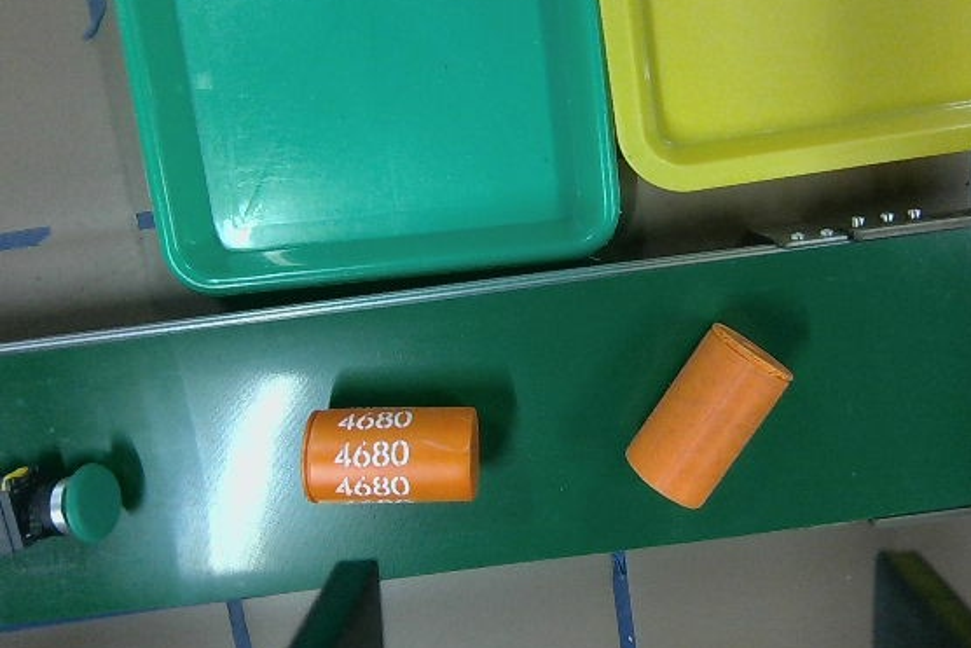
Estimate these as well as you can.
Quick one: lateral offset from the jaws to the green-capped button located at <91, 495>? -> 24.8 cm left.
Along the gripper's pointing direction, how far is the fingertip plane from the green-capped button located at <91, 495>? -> Approx. 23.6 cm.
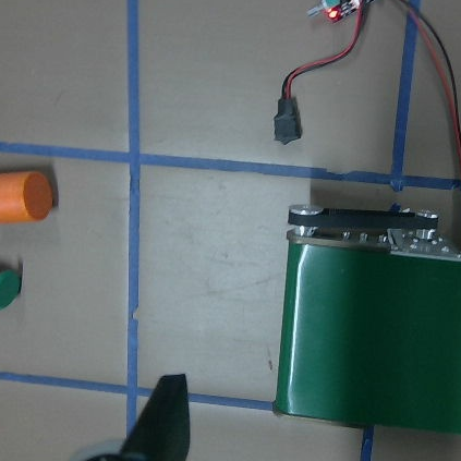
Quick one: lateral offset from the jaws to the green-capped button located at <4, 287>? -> 29.5 cm left.
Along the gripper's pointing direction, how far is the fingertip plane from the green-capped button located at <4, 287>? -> Approx. 31.3 cm.
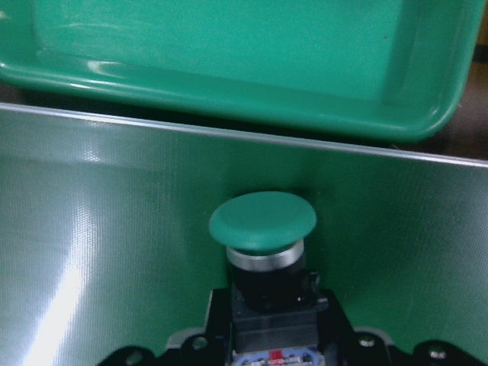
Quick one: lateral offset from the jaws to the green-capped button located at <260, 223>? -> 0.6 cm left.
